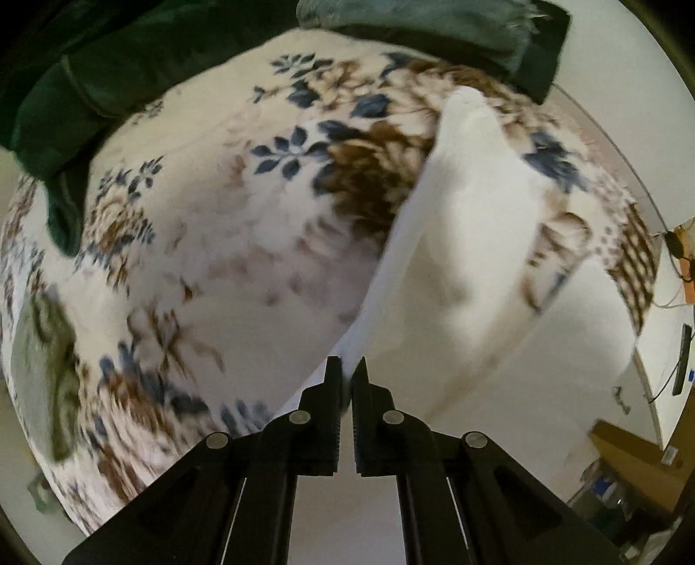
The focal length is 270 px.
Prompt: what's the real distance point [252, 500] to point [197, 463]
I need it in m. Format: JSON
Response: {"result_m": 0.020}

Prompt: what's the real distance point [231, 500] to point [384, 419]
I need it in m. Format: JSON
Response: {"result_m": 0.045}

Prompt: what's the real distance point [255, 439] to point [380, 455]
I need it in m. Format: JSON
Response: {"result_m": 0.033}

